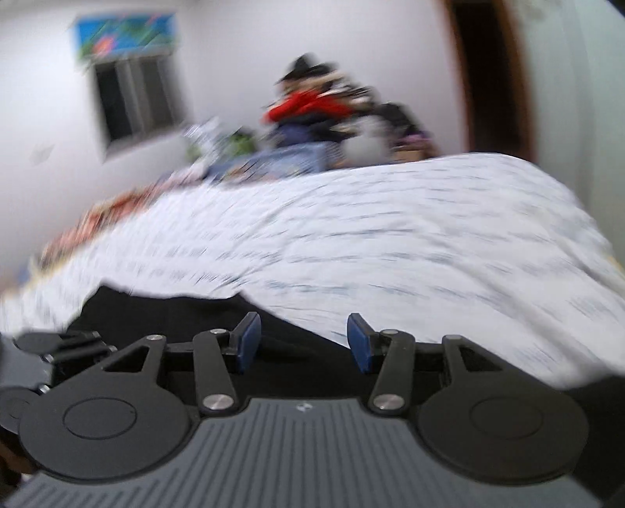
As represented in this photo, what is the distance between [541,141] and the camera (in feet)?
3.324

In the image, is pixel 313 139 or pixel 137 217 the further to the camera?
pixel 313 139

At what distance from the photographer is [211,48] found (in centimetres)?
262.8

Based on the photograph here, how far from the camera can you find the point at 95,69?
195.2 cm

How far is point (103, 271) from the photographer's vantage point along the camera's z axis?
0.478 m

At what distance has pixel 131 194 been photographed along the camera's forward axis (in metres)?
1.486

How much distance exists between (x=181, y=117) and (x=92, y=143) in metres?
1.118

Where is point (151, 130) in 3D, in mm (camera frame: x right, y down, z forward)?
(-1699, -1322, 2623)

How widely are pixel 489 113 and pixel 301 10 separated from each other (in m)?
2.060

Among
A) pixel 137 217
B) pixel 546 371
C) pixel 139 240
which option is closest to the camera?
pixel 546 371

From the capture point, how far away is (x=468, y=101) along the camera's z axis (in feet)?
6.398

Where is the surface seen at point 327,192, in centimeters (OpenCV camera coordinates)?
(3.5, -11.2, 53.3)

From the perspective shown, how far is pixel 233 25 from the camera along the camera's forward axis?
7.863 feet

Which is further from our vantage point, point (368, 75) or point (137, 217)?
point (368, 75)

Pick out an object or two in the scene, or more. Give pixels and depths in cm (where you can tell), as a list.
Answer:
- window (132,104)
- pants (156,316): 27.1 cm

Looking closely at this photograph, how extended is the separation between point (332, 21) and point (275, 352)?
288.3cm

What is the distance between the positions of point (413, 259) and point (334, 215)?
184 mm

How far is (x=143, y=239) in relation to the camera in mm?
595
